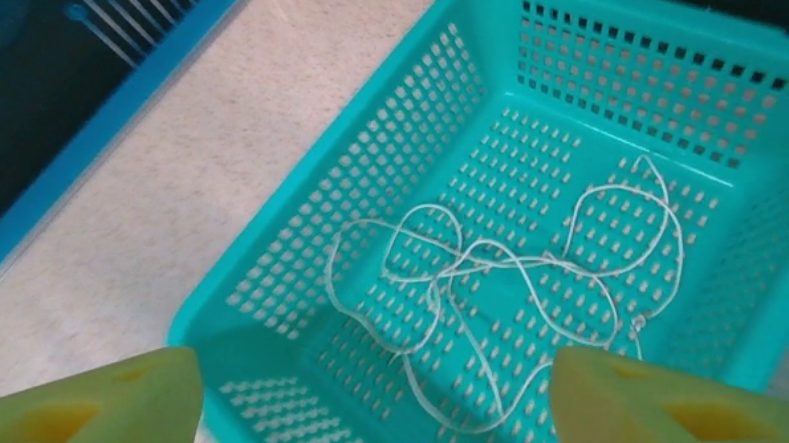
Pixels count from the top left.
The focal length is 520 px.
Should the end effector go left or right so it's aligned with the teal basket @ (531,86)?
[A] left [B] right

B

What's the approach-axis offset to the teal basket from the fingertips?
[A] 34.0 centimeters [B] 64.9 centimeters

A

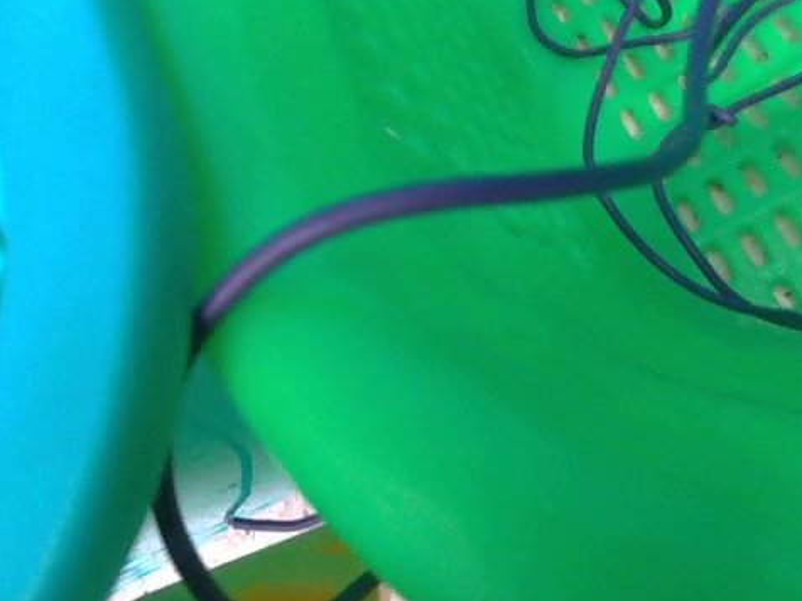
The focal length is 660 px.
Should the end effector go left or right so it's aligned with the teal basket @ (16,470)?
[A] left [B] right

A

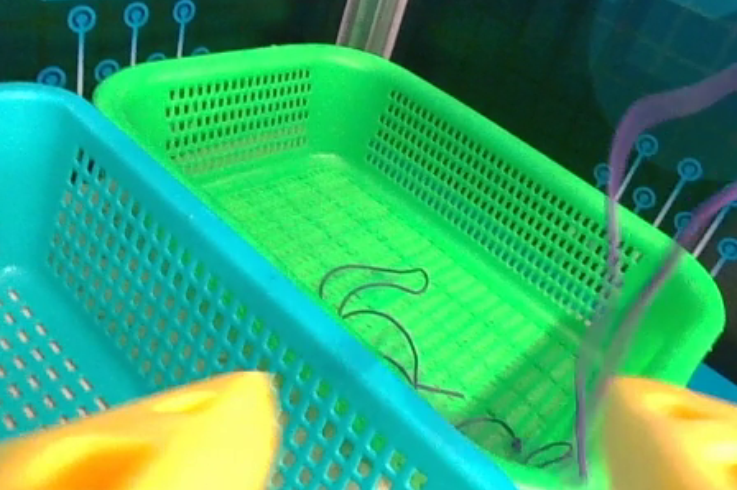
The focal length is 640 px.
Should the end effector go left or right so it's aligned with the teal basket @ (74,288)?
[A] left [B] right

A

